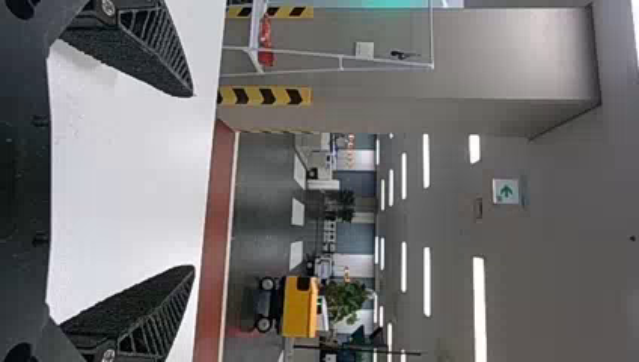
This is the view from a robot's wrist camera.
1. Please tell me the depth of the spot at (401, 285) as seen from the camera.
29.2 feet.
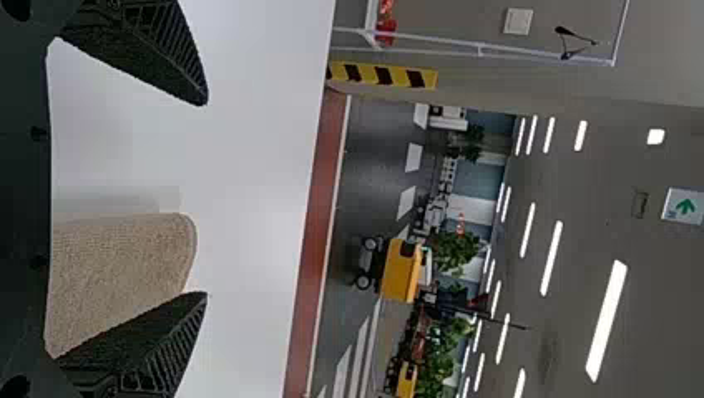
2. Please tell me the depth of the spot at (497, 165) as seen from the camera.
46.0 feet.
